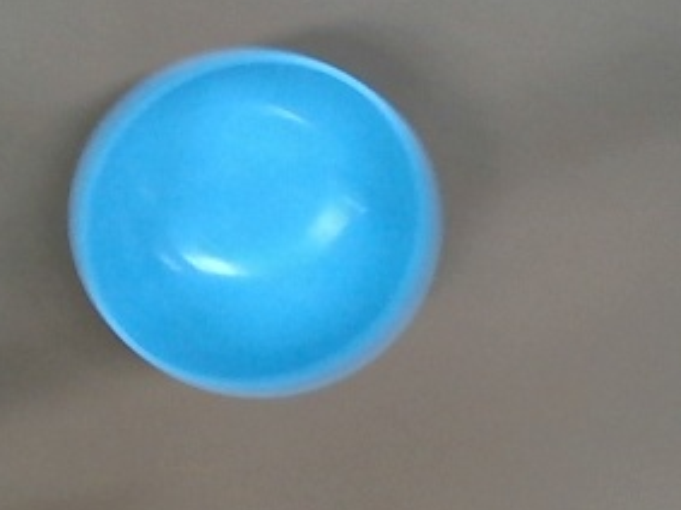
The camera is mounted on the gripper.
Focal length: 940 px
From the viewpoint of this photo, point [506, 337] is 44.2 cm away.
Point [191, 56] lies at roughly 37.6 cm from the camera.
From where the picture was taken, point [350, 66] is about 38.8 cm away.
Comparing how far point [157, 477] and point [234, 378] are from the camera, the farther is point [157, 477].
